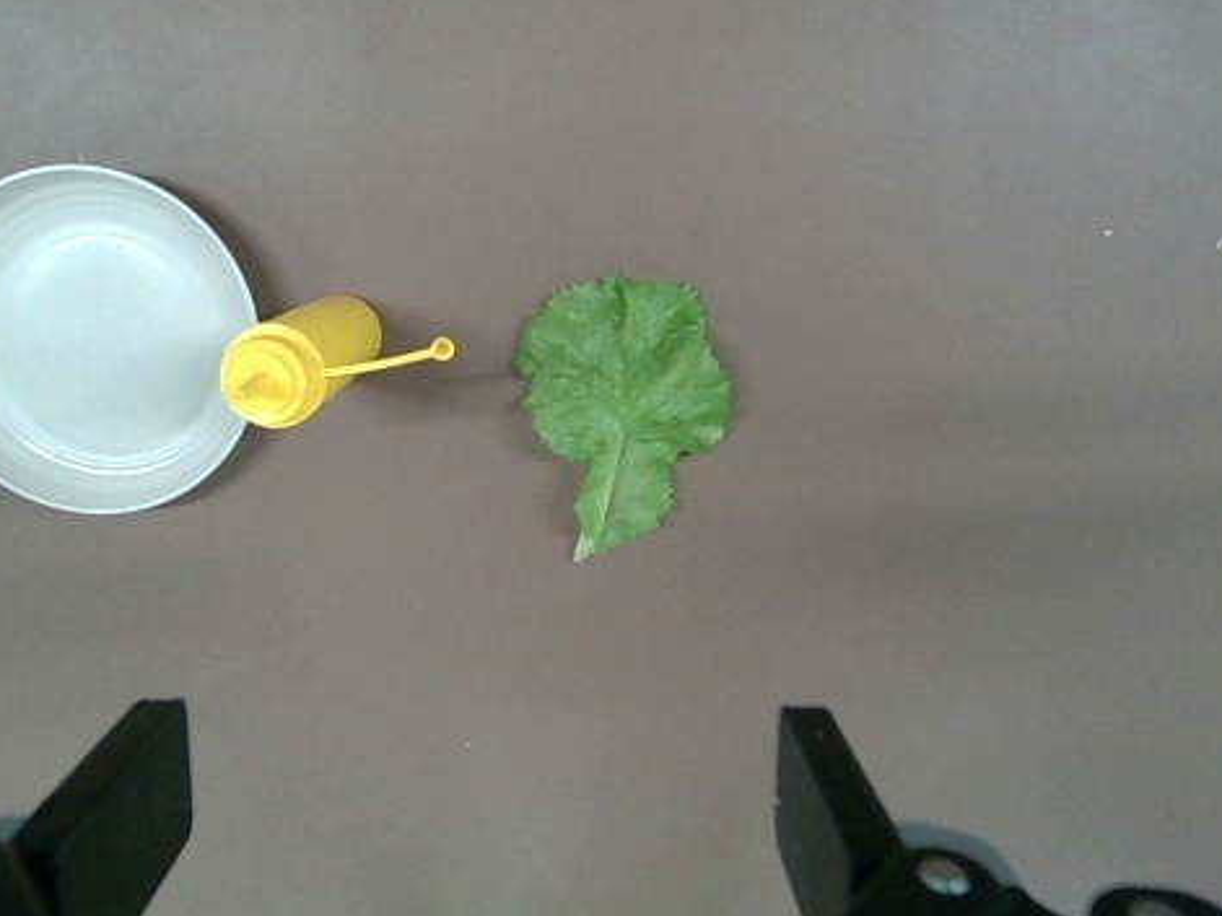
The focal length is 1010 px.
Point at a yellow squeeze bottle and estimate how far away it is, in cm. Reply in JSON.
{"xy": [297, 367], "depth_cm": 43.0}
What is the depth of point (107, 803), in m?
0.122
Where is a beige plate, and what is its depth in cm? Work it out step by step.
Position in the image: (76, 343)
Endpoints: (60, 510), (99, 168)
Size in pixels = sqrt((99 - 60)^2 + (510 - 168)^2) = 344 px
Real size ≈ 20.0 cm
Distance = focal length * real size / size in pixels = 1010 * 20.0 / 344 = 58.7 cm
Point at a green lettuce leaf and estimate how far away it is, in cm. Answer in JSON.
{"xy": [623, 387], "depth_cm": 57.1}
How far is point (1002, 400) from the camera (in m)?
0.584
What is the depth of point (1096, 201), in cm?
56.4
